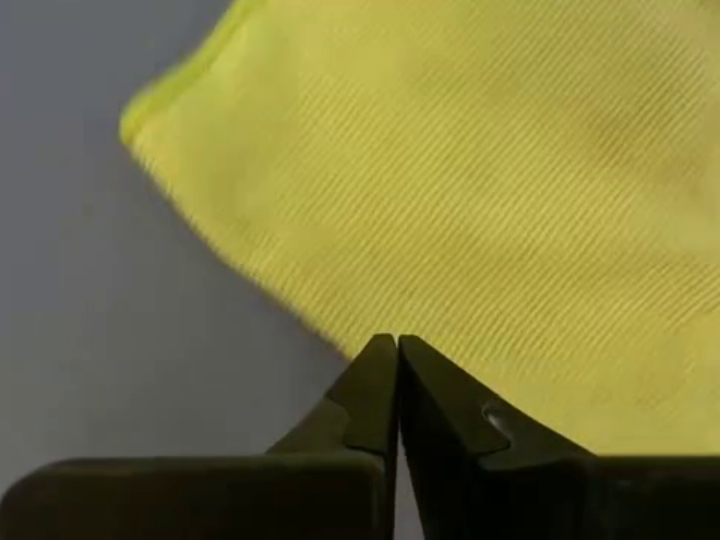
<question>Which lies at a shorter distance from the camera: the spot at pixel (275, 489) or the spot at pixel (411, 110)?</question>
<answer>Pretty sure it's the spot at pixel (275, 489).</answer>
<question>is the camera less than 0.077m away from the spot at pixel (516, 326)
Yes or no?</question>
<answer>no</answer>
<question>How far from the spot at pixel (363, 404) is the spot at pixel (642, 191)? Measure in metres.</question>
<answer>Straight line: 0.106m.</answer>
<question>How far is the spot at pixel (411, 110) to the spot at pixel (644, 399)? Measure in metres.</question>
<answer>It comes to 0.100m.</answer>
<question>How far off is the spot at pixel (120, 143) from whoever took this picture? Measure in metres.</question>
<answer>I'd estimate 0.132m.</answer>
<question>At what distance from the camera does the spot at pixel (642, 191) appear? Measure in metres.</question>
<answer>Its depth is about 0.133m.</answer>
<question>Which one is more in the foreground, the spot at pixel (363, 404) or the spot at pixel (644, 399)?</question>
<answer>the spot at pixel (363, 404)</answer>
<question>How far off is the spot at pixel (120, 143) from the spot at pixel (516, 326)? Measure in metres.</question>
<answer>Straight line: 0.119m.</answer>
